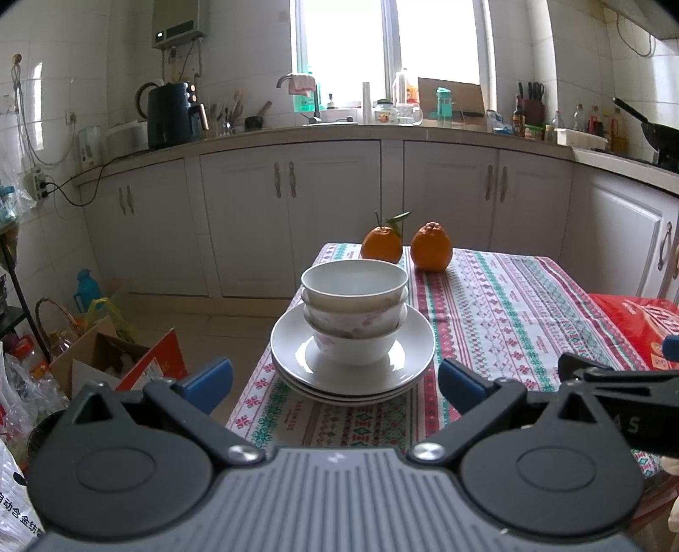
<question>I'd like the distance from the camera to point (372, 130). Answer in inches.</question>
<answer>40.8in or so.</answer>
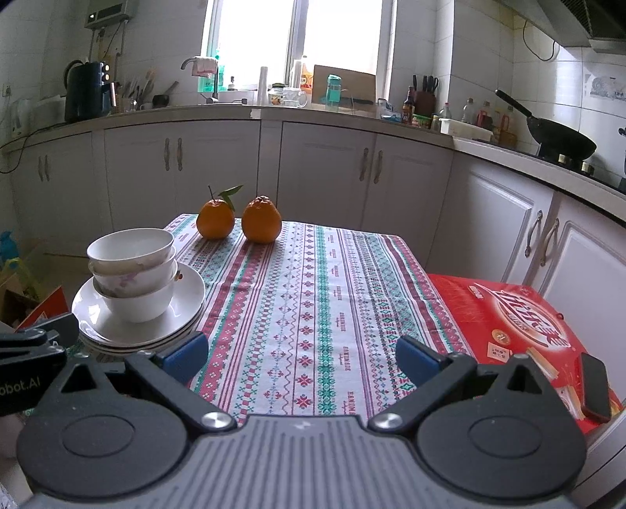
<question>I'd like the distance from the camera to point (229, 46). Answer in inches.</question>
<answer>51.6in or so.</answer>
